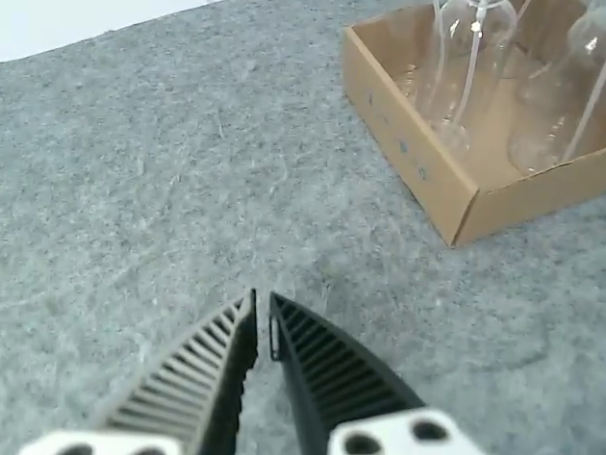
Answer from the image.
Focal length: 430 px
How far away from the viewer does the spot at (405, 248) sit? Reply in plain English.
It's roughly 22.0 centimetres from the lens.

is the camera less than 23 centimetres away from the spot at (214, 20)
No.

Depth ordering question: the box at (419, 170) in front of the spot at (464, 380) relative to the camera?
No.

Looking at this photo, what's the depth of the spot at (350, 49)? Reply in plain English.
Its depth is about 24.9 centimetres.

